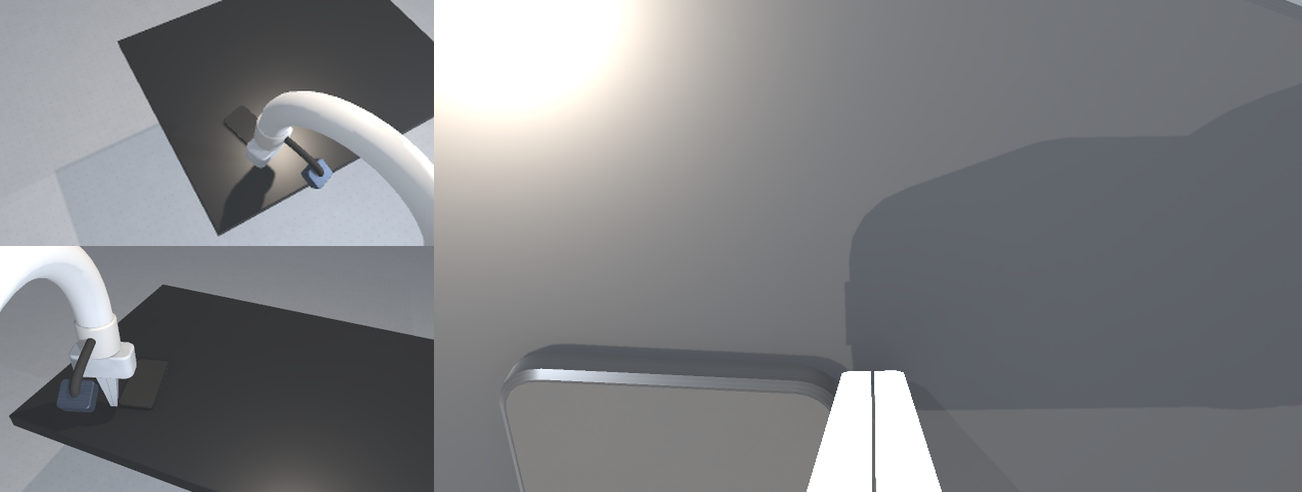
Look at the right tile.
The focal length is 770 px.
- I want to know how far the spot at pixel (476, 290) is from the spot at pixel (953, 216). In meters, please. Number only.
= 0.094
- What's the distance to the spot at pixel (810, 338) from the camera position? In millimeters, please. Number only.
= 157
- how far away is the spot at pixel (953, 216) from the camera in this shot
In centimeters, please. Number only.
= 14.3
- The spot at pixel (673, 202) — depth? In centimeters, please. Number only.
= 14.1
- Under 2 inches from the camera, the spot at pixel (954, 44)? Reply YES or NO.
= NO
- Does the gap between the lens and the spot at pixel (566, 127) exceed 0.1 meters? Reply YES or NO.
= YES
